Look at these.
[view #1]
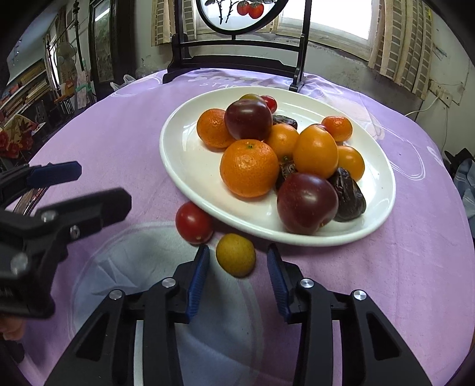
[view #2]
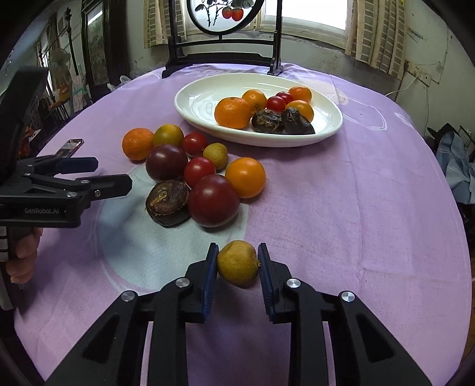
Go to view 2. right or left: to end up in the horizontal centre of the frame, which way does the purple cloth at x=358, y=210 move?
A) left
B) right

A) left

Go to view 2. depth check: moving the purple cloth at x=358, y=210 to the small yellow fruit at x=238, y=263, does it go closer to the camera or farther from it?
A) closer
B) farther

A) closer

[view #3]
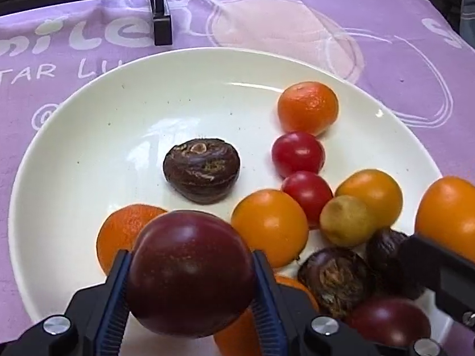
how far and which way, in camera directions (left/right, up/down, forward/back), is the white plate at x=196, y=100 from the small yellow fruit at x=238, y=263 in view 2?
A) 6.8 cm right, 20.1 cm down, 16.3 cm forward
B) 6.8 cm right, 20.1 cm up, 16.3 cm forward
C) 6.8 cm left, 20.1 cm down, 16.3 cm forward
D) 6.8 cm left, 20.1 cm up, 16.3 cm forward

D) 6.8 cm left, 20.1 cm up, 16.3 cm forward

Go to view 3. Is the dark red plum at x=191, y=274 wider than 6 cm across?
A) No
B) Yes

A) No

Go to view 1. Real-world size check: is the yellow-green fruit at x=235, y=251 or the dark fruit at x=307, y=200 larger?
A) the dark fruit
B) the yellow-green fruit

A) the dark fruit

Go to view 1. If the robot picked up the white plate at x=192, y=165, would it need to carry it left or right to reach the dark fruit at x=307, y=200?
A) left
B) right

B) right

